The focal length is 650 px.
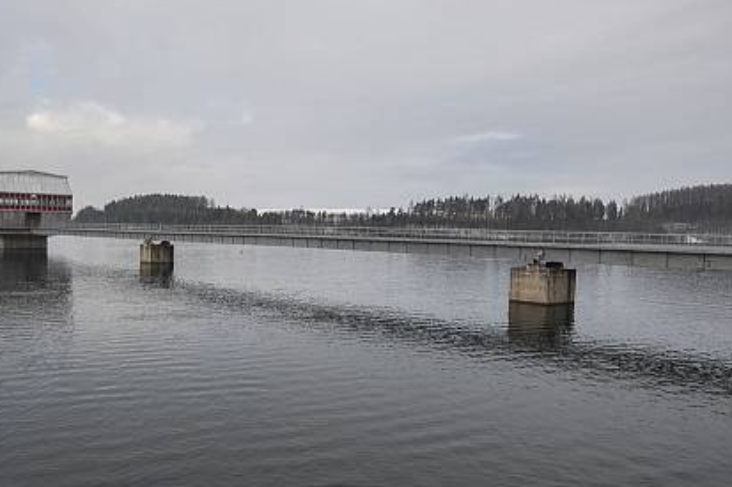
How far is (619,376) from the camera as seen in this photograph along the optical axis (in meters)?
37.2

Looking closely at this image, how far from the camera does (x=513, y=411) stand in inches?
1111

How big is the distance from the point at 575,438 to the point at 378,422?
276 inches

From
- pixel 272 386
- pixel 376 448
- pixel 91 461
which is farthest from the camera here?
pixel 272 386

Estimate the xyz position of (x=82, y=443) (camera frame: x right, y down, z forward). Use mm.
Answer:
(-9506, 6762, 20374)

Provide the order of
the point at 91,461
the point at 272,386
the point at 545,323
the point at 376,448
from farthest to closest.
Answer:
the point at 545,323, the point at 272,386, the point at 376,448, the point at 91,461

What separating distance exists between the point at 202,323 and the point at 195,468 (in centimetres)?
3011

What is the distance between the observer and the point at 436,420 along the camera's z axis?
26.1m

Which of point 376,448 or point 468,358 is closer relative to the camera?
point 376,448

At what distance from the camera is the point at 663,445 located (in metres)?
25.2

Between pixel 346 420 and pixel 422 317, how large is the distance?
102ft

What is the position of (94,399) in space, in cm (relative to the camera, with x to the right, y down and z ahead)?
(-1147, 665, 2583)

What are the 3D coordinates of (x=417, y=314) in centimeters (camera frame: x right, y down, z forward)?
(408, 635, 5813)

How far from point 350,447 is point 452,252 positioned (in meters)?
48.8

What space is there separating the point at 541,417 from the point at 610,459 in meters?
4.90

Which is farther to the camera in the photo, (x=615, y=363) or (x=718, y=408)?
(x=615, y=363)

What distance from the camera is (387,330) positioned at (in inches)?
1919

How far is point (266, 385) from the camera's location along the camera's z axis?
3021 cm

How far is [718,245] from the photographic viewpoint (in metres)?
55.4

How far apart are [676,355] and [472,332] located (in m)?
12.6

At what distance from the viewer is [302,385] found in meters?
30.7

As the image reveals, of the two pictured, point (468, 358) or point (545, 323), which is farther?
point (545, 323)

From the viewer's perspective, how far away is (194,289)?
72814 mm
